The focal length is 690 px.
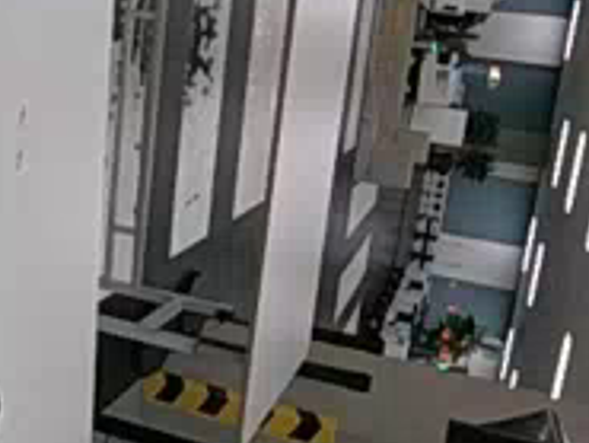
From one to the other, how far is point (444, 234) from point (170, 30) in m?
7.754

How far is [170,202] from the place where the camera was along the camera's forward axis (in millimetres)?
2698

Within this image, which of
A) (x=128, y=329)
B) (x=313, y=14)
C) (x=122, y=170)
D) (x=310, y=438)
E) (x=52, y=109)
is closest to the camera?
(x=52, y=109)

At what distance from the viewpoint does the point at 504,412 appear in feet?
9.907

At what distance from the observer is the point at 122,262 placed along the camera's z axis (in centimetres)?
234.3

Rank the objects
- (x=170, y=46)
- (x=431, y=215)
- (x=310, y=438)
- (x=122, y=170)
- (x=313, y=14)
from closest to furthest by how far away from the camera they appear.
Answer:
(x=313, y=14) < (x=122, y=170) < (x=170, y=46) < (x=310, y=438) < (x=431, y=215)

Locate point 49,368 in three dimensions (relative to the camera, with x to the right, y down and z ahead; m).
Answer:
(-0.241, 0.143, 0.671)

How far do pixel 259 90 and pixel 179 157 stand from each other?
970mm

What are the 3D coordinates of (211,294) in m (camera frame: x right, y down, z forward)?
(-0.410, 0.354, 3.386)

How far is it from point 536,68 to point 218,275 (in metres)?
7.240

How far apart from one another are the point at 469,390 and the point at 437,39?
660.4cm

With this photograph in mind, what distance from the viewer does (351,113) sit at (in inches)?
244.39

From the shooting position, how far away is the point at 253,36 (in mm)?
3261

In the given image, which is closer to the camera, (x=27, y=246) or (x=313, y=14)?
(x=27, y=246)

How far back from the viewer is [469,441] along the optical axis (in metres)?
1.826

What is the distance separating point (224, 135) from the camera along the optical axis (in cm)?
316.5

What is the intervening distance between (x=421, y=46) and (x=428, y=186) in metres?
1.943

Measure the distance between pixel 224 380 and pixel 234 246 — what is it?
0.928m

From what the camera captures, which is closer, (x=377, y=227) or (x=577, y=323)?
(x=577, y=323)

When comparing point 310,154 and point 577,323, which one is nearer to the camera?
point 310,154

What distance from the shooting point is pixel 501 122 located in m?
9.422

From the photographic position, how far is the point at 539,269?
877.5cm

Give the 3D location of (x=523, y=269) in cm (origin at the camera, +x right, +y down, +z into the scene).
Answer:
(298.4, 61.4, 925.8)
